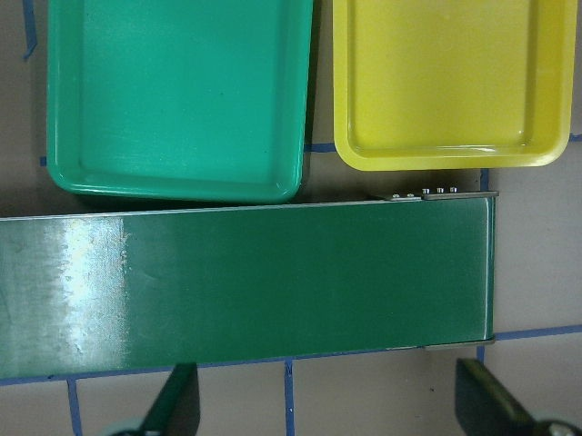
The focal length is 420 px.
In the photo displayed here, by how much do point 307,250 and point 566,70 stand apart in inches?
13.19

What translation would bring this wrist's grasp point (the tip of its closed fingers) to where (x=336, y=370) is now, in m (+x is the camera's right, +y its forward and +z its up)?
(0.036, 0.339, -0.124)

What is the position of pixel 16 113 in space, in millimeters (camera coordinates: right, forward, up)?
(-288, 431, 105)

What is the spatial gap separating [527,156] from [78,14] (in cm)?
49.0

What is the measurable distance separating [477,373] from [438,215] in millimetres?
302

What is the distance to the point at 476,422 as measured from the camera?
0.13m

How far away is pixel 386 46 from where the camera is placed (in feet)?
1.49

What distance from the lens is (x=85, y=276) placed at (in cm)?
39.2

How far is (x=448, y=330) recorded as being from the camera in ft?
1.42

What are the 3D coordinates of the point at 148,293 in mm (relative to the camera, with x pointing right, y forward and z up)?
(-140, 400, -75)

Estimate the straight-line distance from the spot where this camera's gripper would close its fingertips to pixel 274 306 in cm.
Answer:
25.7

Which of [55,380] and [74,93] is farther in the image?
[55,380]

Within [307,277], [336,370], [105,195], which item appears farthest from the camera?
[336,370]

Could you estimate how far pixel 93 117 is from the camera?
17.15 inches

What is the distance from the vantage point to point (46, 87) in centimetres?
43.0

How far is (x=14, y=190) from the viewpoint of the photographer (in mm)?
440

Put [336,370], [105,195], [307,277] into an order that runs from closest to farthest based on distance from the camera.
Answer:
[307,277]
[105,195]
[336,370]

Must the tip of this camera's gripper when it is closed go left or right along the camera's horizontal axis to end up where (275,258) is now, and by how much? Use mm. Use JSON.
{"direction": "left", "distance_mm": 31}

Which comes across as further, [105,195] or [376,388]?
[376,388]

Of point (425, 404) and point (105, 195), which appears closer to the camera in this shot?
point (105, 195)

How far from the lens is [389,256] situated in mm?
418

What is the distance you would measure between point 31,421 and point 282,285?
1.098 ft

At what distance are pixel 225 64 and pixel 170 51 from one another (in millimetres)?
57

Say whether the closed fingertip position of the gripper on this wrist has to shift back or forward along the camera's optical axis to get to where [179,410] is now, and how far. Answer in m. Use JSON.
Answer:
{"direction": "back", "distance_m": 0.038}

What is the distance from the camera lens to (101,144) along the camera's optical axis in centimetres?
44.0

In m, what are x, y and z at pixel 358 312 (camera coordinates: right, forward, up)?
(0.062, 0.421, -0.098)

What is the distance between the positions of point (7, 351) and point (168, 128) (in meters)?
0.26
